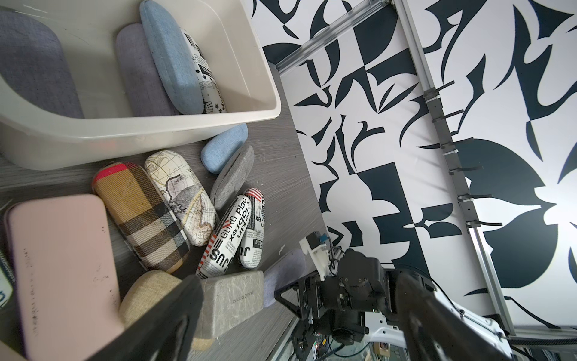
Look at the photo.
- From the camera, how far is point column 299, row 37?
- ~0.734 m.
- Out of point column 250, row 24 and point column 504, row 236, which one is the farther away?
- Point column 504, row 236.
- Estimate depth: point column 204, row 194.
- ~0.350 m.
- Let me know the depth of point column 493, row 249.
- ~0.611 m.
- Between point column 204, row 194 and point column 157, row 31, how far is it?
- ~0.236 m.
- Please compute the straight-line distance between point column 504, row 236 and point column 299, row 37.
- ~0.891 m.
